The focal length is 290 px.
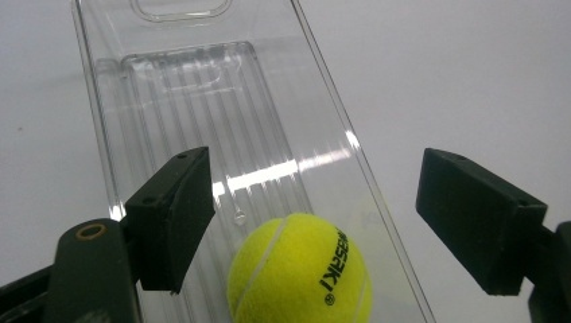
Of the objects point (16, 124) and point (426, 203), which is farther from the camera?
point (16, 124)

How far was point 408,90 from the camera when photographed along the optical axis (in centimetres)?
24.7

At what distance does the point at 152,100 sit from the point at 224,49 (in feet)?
0.211

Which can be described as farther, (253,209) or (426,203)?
(253,209)

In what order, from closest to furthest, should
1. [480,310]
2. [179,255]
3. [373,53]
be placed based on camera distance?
[179,255]
[480,310]
[373,53]

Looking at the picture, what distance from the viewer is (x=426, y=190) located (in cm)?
10.4

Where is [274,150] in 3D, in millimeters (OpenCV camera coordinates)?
(-8, -8, 201)

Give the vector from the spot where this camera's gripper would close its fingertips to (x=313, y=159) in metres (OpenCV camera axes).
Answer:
(0.010, -0.004, 0.096)

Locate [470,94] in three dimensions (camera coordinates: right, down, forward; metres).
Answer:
(0.167, -0.060, 0.261)

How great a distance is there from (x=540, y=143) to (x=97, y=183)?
0.356m

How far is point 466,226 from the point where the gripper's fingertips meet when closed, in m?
0.053

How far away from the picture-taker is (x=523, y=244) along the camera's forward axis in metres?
0.070

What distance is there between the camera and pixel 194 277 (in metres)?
0.168

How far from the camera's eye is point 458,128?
9.69 inches

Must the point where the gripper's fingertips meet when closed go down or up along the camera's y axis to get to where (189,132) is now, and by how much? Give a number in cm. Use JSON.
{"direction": "up", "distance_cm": 2.1}

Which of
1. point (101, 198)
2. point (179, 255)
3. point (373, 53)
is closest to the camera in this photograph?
point (179, 255)

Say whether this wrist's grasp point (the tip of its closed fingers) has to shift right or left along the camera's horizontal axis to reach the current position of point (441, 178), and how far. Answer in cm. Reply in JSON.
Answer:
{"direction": "right", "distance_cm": 4.0}

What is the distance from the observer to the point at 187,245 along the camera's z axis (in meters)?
0.081

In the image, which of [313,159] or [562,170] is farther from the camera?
[562,170]

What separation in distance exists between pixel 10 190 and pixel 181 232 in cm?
15.4

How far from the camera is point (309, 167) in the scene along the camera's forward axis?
20.5cm

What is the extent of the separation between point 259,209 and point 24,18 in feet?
0.661

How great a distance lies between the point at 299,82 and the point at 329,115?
3.4cm

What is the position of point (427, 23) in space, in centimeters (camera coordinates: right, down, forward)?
(13.6, -13.3, 27.8)

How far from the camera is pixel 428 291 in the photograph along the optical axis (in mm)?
195

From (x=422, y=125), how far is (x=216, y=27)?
179mm

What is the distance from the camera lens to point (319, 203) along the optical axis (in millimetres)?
198
